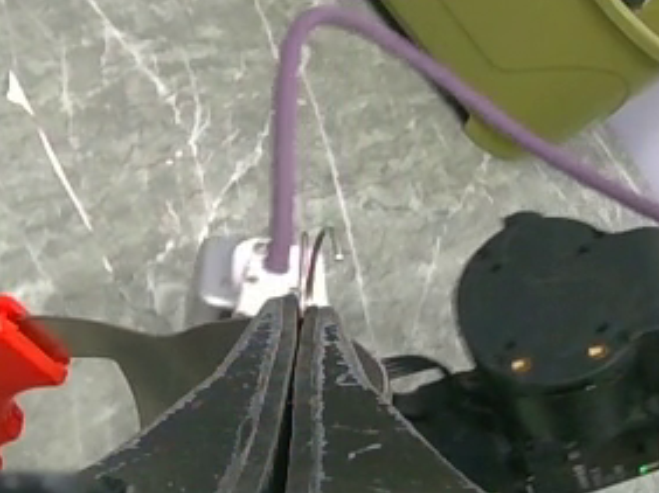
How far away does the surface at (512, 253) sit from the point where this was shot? ~27.8 cm
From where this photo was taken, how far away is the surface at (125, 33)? ~55.3 cm
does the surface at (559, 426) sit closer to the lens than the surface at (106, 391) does yes
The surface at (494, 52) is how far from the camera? ~67.5 cm
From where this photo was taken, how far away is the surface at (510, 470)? ~32.0 cm
